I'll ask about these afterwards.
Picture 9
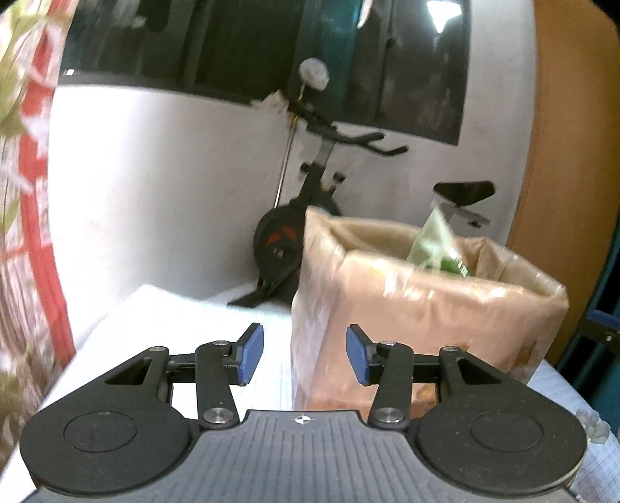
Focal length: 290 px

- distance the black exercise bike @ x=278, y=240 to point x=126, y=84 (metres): 0.99
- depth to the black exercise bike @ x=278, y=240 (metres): 1.39
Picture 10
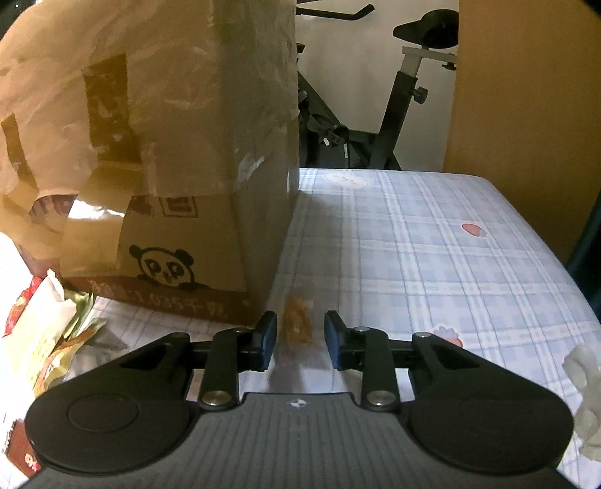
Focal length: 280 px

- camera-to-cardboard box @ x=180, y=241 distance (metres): 0.14
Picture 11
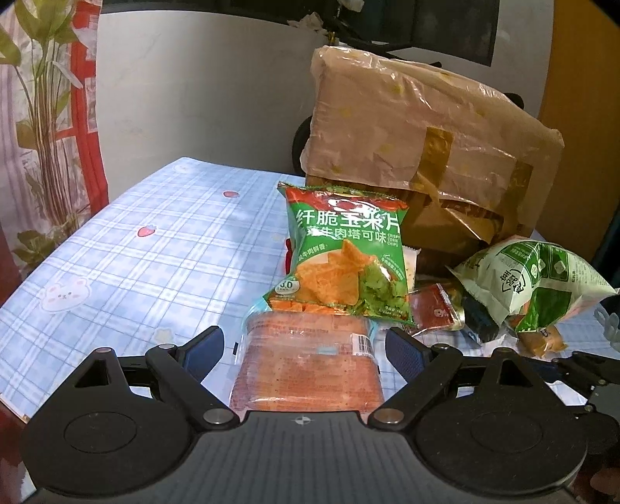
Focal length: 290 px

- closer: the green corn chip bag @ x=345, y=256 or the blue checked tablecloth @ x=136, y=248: green corn chip bag
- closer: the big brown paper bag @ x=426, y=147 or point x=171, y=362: point x=171, y=362
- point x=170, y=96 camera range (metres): 0.93
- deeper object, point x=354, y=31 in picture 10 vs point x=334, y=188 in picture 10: point x=354, y=31 in picture 10
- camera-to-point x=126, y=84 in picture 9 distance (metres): 0.78
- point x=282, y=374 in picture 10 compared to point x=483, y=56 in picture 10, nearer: point x=282, y=374 in picture 10
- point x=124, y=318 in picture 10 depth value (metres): 0.18
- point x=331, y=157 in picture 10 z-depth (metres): 0.84
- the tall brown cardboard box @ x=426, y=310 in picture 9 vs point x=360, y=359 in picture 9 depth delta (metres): 0.10
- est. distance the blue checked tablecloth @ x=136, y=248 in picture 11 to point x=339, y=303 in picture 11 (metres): 0.25
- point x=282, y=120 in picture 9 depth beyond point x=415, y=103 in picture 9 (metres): 0.25
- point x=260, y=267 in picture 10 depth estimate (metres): 0.17
